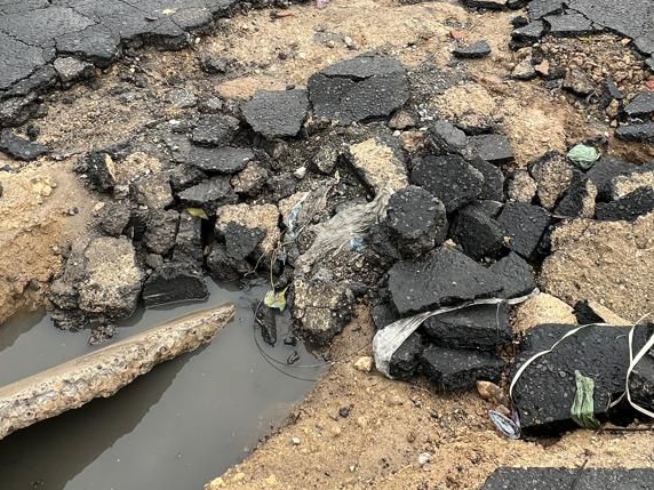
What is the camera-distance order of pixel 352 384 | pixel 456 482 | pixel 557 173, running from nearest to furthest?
pixel 456 482 → pixel 352 384 → pixel 557 173

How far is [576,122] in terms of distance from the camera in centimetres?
309

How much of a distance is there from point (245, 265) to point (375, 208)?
0.55 metres

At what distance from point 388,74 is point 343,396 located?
1662 millimetres

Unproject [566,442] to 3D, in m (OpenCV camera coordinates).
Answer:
(0.66, 0.53, 1.95)

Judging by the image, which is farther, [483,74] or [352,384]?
[483,74]

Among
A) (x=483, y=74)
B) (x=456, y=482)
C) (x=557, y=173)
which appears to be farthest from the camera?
(x=483, y=74)

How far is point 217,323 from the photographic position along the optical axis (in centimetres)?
257

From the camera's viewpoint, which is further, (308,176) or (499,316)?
(308,176)

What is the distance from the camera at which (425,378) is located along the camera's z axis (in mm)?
2266

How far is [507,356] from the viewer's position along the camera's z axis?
226 cm

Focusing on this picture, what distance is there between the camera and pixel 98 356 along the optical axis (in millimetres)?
2319

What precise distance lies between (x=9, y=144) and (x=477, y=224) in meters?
1.99

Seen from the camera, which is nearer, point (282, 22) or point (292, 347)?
point (292, 347)

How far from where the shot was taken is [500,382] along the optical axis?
2.21 m

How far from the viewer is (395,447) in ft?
6.84

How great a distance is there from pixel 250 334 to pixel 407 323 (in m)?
0.61

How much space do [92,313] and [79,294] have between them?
8cm

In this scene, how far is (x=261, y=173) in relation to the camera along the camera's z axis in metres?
2.89

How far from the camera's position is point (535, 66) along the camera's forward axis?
11.2ft

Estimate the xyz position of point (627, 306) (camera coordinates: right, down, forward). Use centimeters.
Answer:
(103, 20, 235)

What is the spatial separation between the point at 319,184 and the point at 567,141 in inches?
45.7

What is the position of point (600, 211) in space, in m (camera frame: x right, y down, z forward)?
(1.09, -0.14, 2.66)
